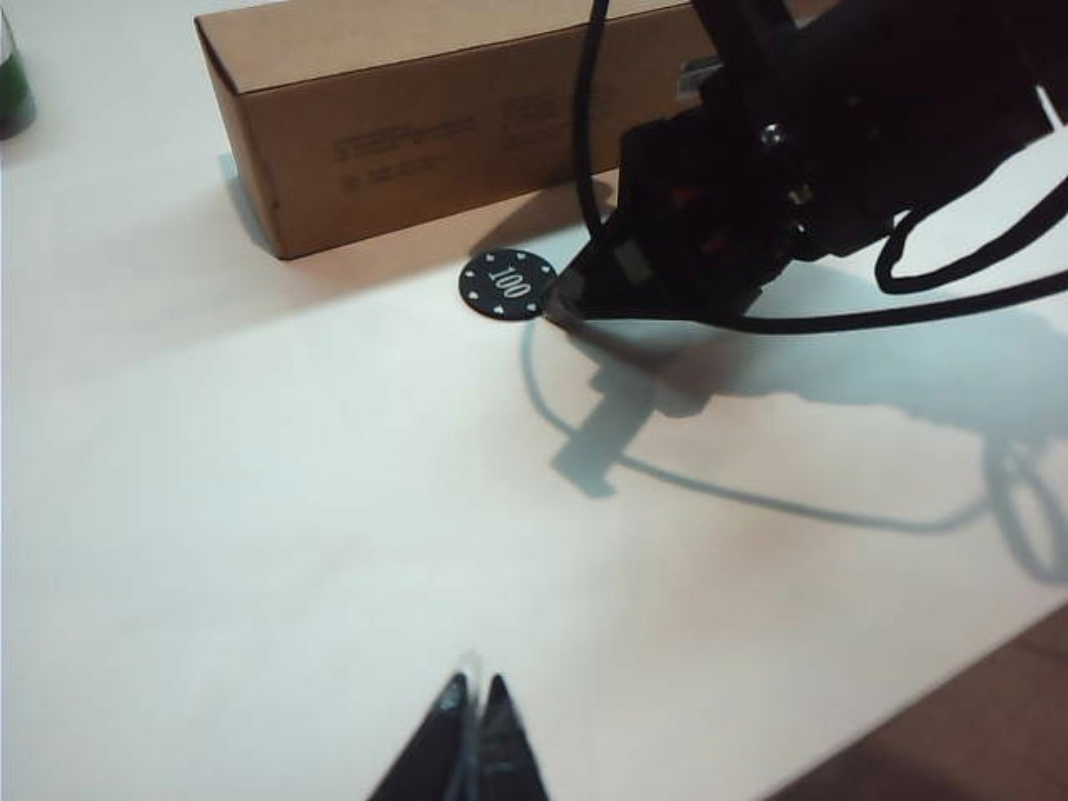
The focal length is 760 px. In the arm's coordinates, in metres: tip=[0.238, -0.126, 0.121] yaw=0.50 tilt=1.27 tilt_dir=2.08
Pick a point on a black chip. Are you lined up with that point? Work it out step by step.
Black chip: pixel (503, 282)
Going straight down, the gripper lands: below the image
Gap right in the image ≈ -0.012 m
Gap up in the image ≈ 0.196 m
Image right, in the arm's axes = (cos(yaw), sin(yaw)) = (cos(0.50), sin(0.50)) = (0.878, 0.479)
Image up, in the arm's axes = (-sin(yaw), cos(yaw)) = (-0.479, 0.878)
Move = gap right × image right + gap up × image up = -0.012 × (0.878, 0.479) + 0.196 × (-0.479, 0.878) = (-0.104, 0.166) m
Goal = tip + move = (0.238, -0.126) + (-0.104, 0.166) = (0.134, 0.040) m
Length of the move = √((-0.104)² + 0.166²) = 0.196 m
Lined up (within 0.02 m)? 0.196 ≥ 0.02, so no
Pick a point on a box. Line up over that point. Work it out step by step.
Box: pixel (379, 117)
Going straight down, the gripper lands: below the image
Gap right in the image ≈ -0.055 m
Gap up in the image ≈ 0.223 m
Image right, in the arm's axes = (cos(yaw), sin(yaw)) = (cos(0.50), sin(0.50)) = (0.878, 0.479)
Image up, in the arm's axes = (-sin(yaw), cos(yaw)) = (-0.479, 0.878)
Move = gap right × image right + gap up × image up = -0.055 × (0.878, 0.479) + 0.223 × (-0.479, 0.878) = (-0.155, 0.169) m
Goal = tip + move = (0.238, -0.126) + (-0.155, 0.169) = (0.083, 0.043) m
Length of the move = √((-0.155)² + 0.169²) = 0.229 m
Lined up before the move (within 0.02 m)? 0.229 ≥ 0.02, so no
